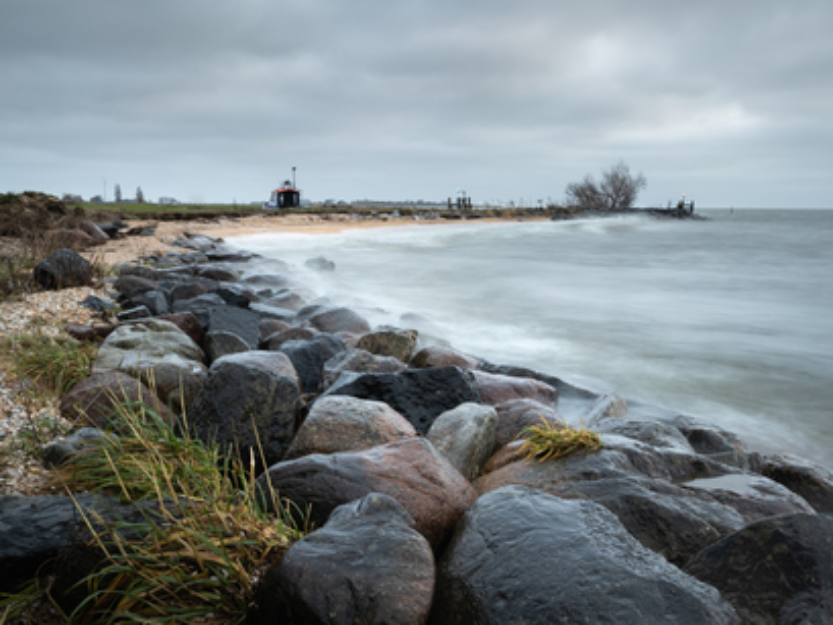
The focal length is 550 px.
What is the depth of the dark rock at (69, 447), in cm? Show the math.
Edge pixels: (42, 460), (101, 430)
Actual size ≈ 34.1 cm
Size in the image = sqrt((101 - 42)^2 + (460 - 430)^2) = 66 px
Distance = focal length * actual size / size in the image = 550 * 34.1 / 66 = 284.2 cm
